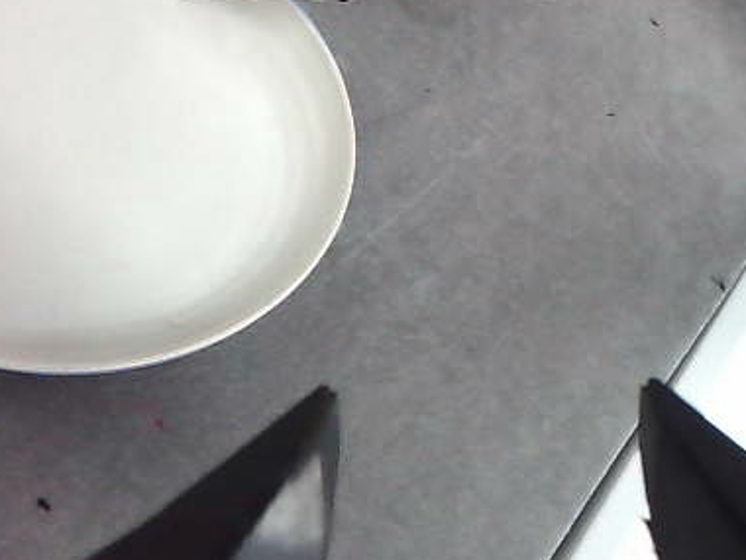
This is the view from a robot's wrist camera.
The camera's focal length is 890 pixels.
### how far ahead of the gripper tips is the white plate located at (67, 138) along its axis
Approximately 20.8 centimetres.

### Identify whether the white plate is left or right of the gripper in the image.
Left.

